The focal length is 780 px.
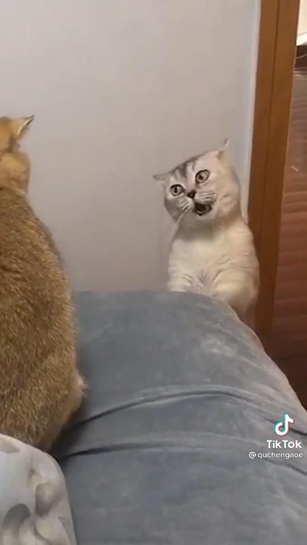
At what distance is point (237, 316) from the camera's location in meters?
1.36

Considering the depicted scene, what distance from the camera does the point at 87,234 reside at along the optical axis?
1.77 meters

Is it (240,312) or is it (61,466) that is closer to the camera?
(61,466)

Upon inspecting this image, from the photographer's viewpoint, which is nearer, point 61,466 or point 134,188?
point 61,466

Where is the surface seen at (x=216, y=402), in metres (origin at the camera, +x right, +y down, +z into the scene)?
(0.08, 0.17, 1.04)

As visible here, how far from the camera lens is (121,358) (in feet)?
3.79

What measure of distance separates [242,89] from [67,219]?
483 millimetres

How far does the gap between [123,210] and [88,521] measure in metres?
0.98

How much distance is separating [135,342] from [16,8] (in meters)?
0.77

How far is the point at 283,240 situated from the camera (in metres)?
2.43

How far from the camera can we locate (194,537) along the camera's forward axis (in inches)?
33.1

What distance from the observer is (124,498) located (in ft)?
2.96

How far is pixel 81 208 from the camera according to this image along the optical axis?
1736 millimetres

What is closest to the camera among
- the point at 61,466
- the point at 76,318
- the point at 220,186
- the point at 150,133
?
the point at 61,466

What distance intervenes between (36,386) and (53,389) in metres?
0.03

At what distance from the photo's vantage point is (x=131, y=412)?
3.43 feet

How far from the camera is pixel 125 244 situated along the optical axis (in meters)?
1.80

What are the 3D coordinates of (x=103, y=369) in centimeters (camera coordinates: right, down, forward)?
(-7, 14, 114)

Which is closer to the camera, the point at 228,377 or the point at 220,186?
the point at 228,377

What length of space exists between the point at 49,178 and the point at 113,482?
3.01 feet

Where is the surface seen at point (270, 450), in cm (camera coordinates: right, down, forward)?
(14, 22, 96)

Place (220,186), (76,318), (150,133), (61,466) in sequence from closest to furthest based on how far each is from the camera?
(61,466), (76,318), (220,186), (150,133)

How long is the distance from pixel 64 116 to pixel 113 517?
1.00 m
